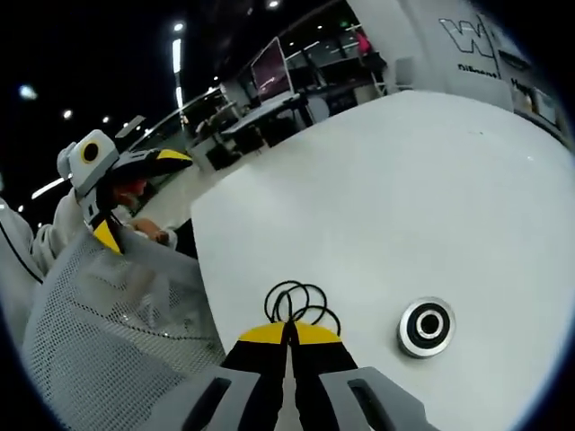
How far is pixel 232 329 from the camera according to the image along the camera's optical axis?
0.157 meters

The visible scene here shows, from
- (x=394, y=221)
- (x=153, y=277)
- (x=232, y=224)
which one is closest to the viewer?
(x=394, y=221)

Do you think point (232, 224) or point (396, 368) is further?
point (232, 224)

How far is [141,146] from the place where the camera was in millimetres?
3634

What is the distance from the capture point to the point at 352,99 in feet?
5.771

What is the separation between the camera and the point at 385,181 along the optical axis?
0.731 ft

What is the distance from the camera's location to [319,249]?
0.190m

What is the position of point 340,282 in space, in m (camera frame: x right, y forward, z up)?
(0.043, 0.154, -0.047)

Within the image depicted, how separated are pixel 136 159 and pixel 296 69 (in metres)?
2.812

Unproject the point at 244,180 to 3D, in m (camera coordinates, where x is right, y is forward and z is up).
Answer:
(-0.102, 0.413, 0.109)

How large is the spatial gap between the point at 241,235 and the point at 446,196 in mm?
272

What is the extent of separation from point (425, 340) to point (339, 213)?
164 mm

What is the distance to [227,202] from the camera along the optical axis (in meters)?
0.361

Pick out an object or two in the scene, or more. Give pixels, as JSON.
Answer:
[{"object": "rings", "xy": [301, 306]}]

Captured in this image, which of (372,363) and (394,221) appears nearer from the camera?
(372,363)

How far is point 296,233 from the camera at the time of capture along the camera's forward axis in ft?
0.720

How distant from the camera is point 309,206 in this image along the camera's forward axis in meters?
0.248

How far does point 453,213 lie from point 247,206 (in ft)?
0.979
